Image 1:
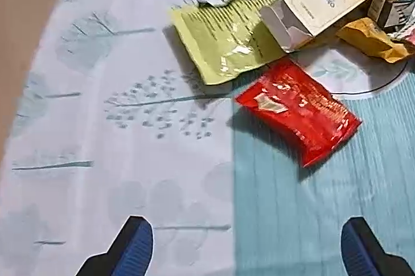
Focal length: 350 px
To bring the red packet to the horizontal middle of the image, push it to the left.
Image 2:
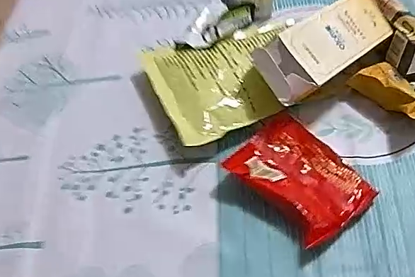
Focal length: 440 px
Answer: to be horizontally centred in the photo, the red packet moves left.
